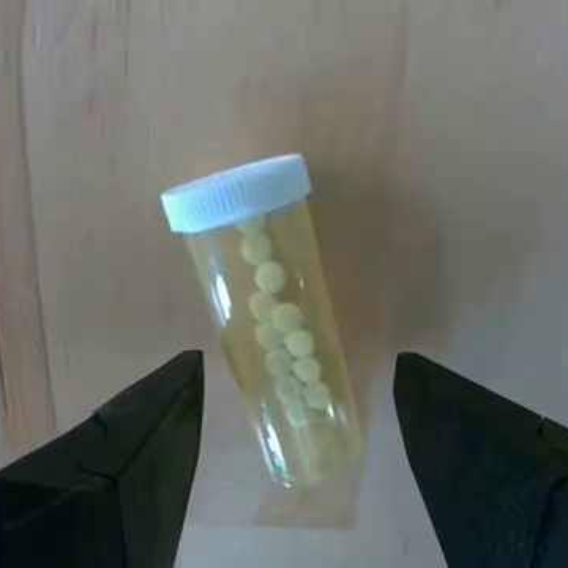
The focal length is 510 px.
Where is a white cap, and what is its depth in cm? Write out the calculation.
Pixel: (261, 186)
Opposite edges: (168, 216), (306, 172)
Apparent span = √((306 − 168)² + (216 − 172)²) = 145 px
Real span ≈ 2.7 cm
Depth = focal length × real span ÷ apparent span = 510 × 2.7 ÷ 145 = 9.5 cm
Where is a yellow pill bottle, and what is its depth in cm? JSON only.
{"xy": [235, 212], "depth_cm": 9.2}
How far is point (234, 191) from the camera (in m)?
0.09
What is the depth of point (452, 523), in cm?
8.2
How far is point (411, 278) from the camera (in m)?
0.12
